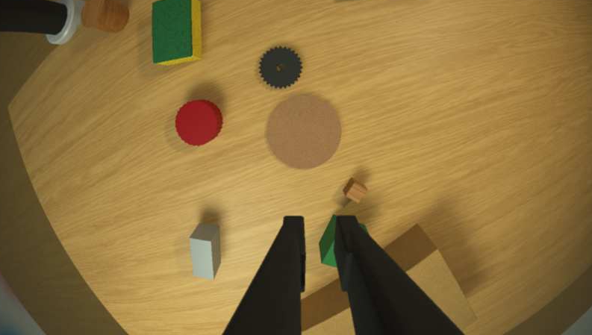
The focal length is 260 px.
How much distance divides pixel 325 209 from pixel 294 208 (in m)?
0.046

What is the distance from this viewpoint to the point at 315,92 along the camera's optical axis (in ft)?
1.080

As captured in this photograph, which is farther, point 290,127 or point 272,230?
point 272,230

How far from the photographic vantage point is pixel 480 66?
1.017 feet

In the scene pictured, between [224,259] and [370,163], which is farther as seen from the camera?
[224,259]

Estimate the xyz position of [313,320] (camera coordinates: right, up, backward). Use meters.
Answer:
(0.028, -0.243, -0.363)

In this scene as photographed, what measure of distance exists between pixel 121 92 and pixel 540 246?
0.922 meters

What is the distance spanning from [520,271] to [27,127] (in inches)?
46.49

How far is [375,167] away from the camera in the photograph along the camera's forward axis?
35.8cm

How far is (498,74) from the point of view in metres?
0.312

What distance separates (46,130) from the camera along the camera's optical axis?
13.37 inches

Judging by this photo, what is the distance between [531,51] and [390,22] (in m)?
0.294

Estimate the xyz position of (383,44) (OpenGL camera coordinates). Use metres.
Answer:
(0.118, 0.166, -0.309)

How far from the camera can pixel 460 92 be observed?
324mm

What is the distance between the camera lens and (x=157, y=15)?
0.851 ft

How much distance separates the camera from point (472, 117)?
33.4 centimetres
